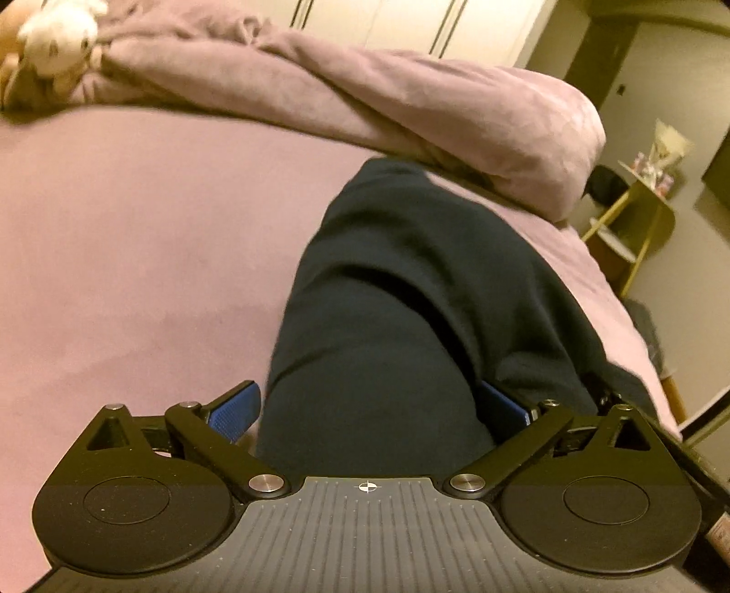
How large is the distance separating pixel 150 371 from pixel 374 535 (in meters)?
0.169

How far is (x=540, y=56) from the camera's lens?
2526 mm

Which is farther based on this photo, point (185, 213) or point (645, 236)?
point (645, 236)

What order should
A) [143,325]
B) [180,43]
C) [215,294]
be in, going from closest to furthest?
[143,325]
[215,294]
[180,43]

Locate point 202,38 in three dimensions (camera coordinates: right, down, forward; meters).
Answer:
(-0.313, -0.498, 0.452)

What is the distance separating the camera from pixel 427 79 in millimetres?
446

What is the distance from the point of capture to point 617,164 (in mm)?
1819

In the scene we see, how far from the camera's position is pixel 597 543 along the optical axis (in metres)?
0.036

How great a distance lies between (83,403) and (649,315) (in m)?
2.117

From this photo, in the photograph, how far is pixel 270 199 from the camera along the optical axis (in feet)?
1.060

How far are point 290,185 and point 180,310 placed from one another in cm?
20.7

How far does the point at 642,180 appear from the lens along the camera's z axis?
1255 mm

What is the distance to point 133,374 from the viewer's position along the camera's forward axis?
157 millimetres

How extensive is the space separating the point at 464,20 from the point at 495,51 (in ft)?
0.853

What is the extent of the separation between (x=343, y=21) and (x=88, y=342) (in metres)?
2.040

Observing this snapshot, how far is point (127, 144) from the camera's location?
0.338m

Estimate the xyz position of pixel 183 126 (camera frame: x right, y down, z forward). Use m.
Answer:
(-0.274, -0.260, 0.412)

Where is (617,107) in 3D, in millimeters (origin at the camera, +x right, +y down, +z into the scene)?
(2027, -1548, 1857)

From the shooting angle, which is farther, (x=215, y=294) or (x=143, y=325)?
(x=215, y=294)

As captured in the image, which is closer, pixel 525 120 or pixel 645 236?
pixel 525 120

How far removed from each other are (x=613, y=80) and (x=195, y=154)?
10.740ft

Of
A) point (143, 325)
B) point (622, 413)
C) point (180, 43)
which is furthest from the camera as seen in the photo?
point (180, 43)

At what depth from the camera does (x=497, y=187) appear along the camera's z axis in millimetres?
514
